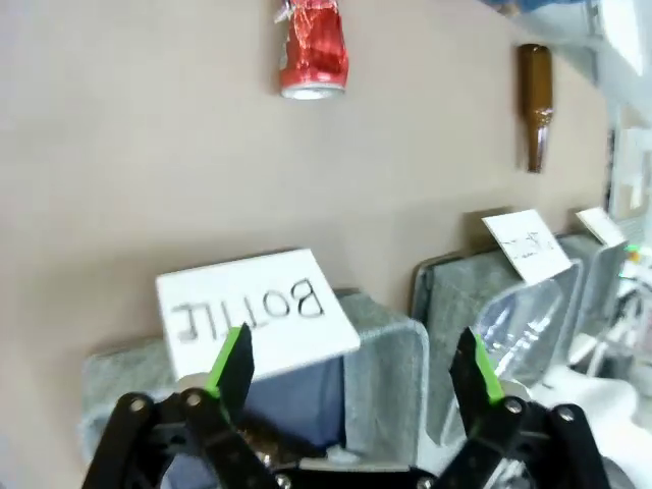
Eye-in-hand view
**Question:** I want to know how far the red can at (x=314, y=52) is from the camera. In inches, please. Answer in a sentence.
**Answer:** From the viewpoint of this photo, the red can at (x=314, y=52) is 9.7 inches away.

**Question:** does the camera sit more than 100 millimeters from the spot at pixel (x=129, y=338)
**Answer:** yes

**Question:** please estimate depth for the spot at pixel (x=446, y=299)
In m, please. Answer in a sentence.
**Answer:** Looking through the camera, the spot at pixel (x=446, y=299) is about 0.376 meters away.

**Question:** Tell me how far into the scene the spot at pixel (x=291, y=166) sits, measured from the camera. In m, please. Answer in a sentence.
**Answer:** The distance from the camera to the spot at pixel (x=291, y=166) is 0.307 meters.

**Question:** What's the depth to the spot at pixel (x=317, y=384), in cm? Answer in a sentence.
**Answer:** The spot at pixel (x=317, y=384) lies at roughly 37.3 centimeters from the camera.

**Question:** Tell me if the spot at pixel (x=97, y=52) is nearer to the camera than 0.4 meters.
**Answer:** yes

